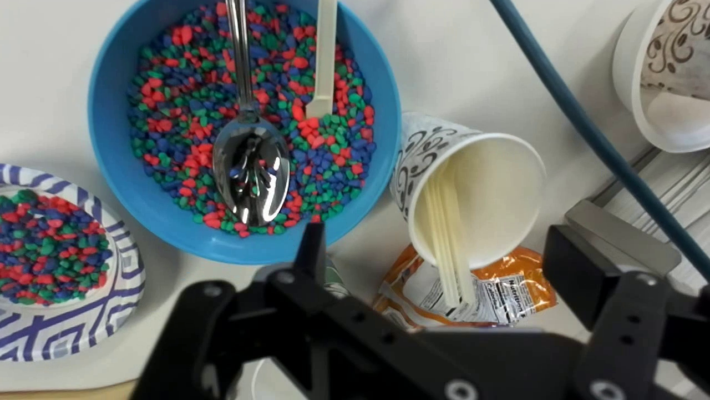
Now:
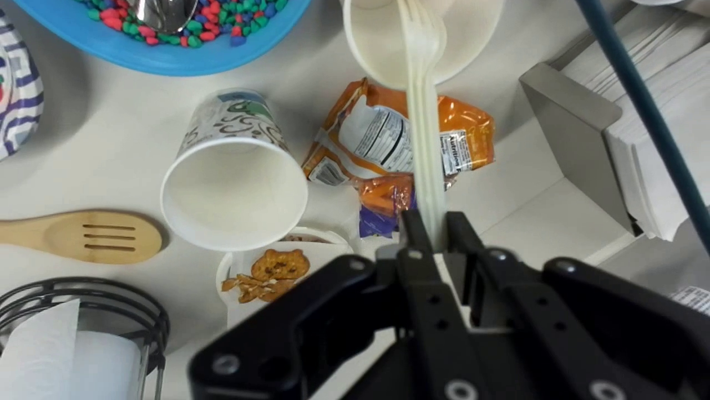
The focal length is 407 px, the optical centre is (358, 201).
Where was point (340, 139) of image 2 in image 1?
[404, 293]
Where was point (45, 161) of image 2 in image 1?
[132, 332]
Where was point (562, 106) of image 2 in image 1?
[615, 247]
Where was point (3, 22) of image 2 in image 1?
[122, 230]
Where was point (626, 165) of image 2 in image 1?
hidden
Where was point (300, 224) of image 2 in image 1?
hidden
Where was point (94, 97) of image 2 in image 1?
[181, 273]
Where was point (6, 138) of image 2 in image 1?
[108, 322]
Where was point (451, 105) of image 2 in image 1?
hidden
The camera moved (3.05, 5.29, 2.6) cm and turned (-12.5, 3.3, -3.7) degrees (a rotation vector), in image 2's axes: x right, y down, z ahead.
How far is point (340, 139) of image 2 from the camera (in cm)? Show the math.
Same point in image 1: (404, 293)
Lens distortion: small
Without the rotation = (404, 293) rotated by (12.5, -3.3, 3.7) degrees = (376, 204)
Disparity in y = 204 − 139 = 65 px
Pixels from centre = 204 − 201 = 3 px
Depth = (focal length × move down − pixels from centre × move ahead) ÷ disparity = (407 × 5.29 − 3 × 2.6) ÷ 65 = (2153.03 − 7.8) ÷ 65 = 2145.23 ÷ 65 = 33.0 cm
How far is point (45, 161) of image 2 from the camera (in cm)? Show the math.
Same point in image 1: (132, 332)
Lens distortion: small
Without the rotation = (132, 332) rotated by (12.5, -3.3, 3.7) degrees = (105, 227)
Disparity in y = 227 − 161 = 66 px
Pixels from centre = 227 − 201 = 26 px
Depth = (focal length × move down − pixels from centre × move ahead) ÷ disparity = (407 × 5.29 − 26 × 2.6) ÷ 66 = (2153.03 − 67.6) ÷ 66 = 2085.43 ÷ 66 = 31.6 cm
